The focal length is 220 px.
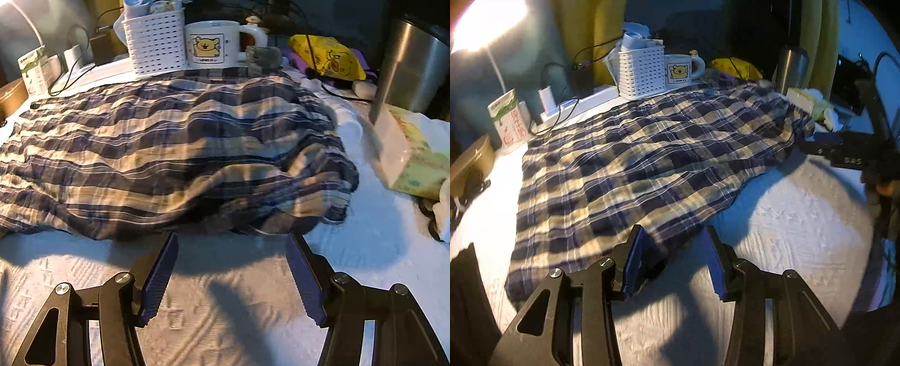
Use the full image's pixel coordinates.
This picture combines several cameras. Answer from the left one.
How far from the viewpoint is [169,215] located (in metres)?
0.132

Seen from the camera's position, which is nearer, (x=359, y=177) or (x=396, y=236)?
(x=396, y=236)

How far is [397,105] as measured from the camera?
0.183m

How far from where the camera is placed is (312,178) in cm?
12.5

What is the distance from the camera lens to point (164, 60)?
0.309 metres

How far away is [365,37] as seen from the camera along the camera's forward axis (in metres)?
0.377

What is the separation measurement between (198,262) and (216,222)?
0.030 meters

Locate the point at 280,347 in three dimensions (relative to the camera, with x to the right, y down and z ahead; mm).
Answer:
(31, 96, 95)

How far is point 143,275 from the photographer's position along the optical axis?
77 mm

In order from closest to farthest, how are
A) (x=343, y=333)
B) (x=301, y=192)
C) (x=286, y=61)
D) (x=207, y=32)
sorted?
(x=343, y=333)
(x=301, y=192)
(x=207, y=32)
(x=286, y=61)

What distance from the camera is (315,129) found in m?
0.146

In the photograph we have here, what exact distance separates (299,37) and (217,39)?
15.3 centimetres

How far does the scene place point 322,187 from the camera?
0.120 metres

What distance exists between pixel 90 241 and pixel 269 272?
138 millimetres

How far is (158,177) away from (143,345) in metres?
0.112

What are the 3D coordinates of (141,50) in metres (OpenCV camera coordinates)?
(-0.140, -0.216, 0.287)

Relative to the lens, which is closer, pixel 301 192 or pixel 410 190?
pixel 301 192
